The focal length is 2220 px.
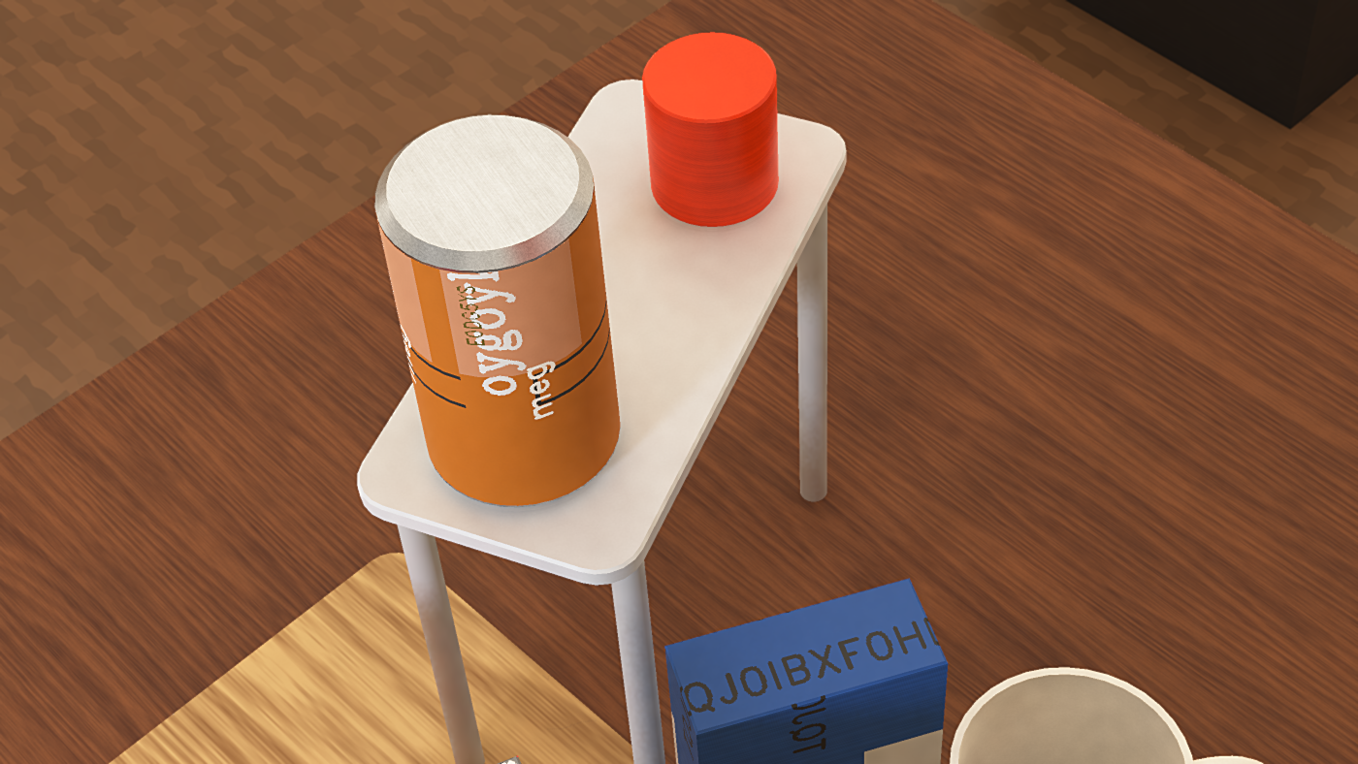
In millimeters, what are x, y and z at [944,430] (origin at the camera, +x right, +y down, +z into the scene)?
(121, 22, 1010)

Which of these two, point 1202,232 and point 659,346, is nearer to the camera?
point 659,346

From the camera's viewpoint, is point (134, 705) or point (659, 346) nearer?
point (659, 346)

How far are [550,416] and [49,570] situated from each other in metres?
0.376

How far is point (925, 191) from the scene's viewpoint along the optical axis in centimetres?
111.0

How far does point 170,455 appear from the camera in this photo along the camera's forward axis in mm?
1024

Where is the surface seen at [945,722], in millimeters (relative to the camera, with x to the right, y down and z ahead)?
(109, 140, 911)

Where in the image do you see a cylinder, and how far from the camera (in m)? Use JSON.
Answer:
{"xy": [712, 128], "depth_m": 0.779}

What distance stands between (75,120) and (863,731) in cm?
198.7

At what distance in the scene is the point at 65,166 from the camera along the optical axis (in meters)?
2.484

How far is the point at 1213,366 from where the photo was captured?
1.027 meters

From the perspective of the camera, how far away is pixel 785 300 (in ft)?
3.502

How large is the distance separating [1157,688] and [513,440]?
34.4cm

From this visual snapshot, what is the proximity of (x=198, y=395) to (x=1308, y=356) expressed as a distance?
51.8 cm

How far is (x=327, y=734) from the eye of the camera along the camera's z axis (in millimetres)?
922

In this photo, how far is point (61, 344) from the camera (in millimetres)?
2309

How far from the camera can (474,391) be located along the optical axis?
689mm

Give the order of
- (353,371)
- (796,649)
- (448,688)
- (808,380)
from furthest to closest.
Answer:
(353,371) > (808,380) > (448,688) > (796,649)
